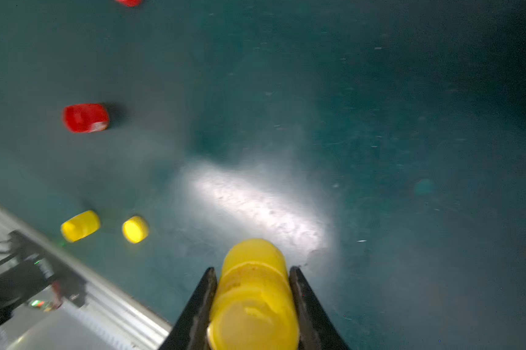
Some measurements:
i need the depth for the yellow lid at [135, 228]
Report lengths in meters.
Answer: Somewhere near 0.291 meters.
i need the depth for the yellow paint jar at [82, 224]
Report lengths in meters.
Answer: Somewhere near 0.307 meters.
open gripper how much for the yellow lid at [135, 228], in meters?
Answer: Around 0.034 meters across.
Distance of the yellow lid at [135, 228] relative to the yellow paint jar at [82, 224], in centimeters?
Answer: About 9.0 centimeters apart.
